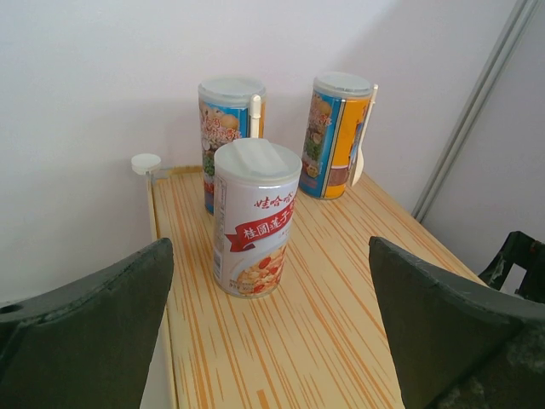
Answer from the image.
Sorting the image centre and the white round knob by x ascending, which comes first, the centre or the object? the object
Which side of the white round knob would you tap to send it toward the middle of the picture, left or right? left
